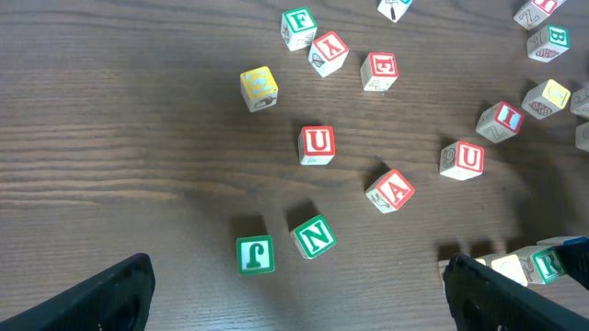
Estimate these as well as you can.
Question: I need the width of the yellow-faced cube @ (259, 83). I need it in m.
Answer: about 0.035 metres

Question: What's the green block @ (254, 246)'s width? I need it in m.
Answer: about 0.030 metres

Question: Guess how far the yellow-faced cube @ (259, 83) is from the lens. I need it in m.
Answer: about 0.296 metres

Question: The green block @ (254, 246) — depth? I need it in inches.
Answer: about 10.0 inches

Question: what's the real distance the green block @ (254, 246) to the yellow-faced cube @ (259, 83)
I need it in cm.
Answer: about 15.6 centimetres

